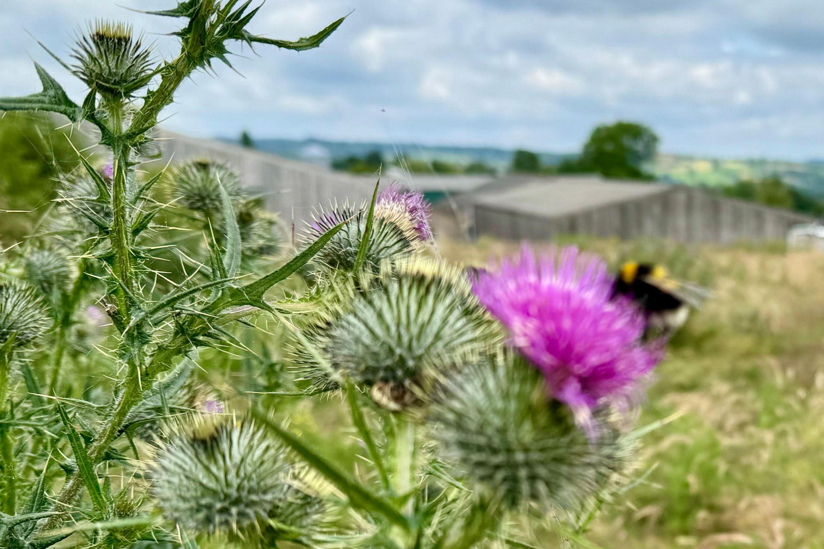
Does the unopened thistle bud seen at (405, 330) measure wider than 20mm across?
yes
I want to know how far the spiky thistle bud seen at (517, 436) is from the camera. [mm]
195
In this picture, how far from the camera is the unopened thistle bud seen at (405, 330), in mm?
199
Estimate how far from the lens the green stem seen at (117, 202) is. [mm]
205
